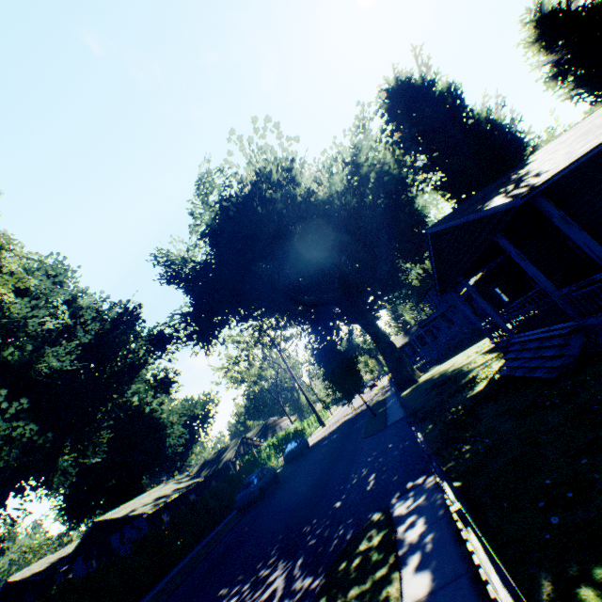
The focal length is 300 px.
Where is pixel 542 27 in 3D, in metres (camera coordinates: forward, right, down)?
(20.25, 16.23, -18.38)

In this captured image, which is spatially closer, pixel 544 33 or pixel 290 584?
pixel 290 584

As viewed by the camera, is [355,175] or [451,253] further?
[355,175]

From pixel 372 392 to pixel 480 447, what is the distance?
175 feet

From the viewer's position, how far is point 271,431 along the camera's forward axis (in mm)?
62688

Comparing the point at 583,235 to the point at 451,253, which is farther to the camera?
the point at 451,253

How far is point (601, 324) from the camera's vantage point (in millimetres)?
8211

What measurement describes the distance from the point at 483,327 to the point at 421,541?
1303 centimetres

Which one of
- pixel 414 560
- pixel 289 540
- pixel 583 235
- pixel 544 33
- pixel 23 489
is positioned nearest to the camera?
pixel 414 560

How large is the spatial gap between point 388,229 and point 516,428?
23962 millimetres

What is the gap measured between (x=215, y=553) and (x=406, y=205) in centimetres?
2496

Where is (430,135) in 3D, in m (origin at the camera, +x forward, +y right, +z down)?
(21.70, 9.33, -11.90)

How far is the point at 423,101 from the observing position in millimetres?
22203

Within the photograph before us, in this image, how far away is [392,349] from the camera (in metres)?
31.9

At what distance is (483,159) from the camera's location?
61.9 feet

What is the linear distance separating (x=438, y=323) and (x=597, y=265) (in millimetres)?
37172

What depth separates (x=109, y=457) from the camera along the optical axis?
45.2 m

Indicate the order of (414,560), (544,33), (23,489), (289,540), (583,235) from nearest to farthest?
(414,560) < (583,235) < (289,540) < (23,489) < (544,33)

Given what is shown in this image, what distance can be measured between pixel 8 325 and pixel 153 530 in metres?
16.2

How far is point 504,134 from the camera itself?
18.4m

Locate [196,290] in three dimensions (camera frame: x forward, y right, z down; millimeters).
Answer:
(32812, -11433, -1179)

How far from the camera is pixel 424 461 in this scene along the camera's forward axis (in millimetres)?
9250

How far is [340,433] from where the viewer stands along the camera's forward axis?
2866 centimetres
